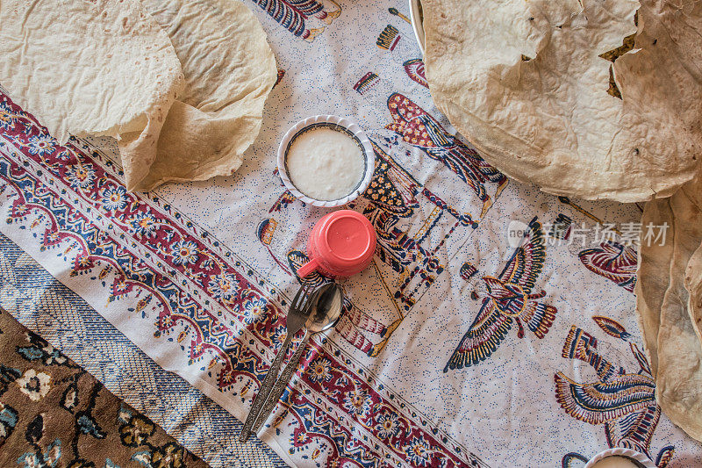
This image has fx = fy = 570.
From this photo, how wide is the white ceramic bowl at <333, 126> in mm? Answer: 112 mm
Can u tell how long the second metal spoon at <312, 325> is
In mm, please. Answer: 187 mm
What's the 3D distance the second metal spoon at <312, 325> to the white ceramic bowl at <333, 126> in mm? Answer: 231 mm
